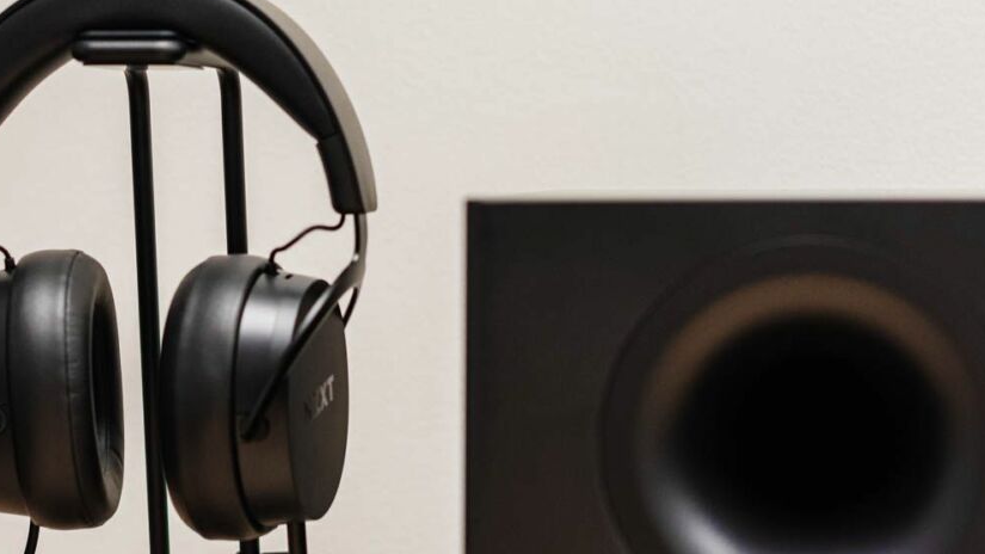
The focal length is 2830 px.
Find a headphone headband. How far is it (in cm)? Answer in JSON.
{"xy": [140, 10], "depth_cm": 96.5}
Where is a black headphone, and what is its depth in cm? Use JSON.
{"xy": [213, 326], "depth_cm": 93.7}
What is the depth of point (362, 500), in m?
1.163
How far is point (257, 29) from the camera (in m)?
0.956
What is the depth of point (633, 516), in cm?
82.1
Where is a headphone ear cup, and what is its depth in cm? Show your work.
Location: (65, 391)
Endpoints: (57, 251), (74, 528)
Apparent size = sqrt((74 - 57)^2 + (528 - 251)^2) = 278 px
Real size: about 9.4 cm
Distance = focal length * real size / apparent size = 2830 * 9.4 / 278 = 95.7 cm
